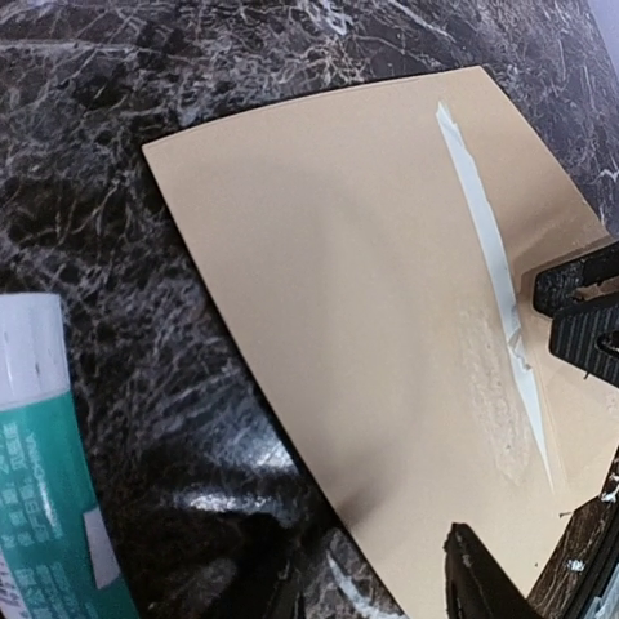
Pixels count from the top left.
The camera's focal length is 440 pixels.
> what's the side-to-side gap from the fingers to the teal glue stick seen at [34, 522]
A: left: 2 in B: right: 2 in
A
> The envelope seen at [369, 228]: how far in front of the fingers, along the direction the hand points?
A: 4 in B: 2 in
B
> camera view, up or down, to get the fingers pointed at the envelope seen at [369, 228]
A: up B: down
A
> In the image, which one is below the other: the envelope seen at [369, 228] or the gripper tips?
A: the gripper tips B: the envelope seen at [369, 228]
A
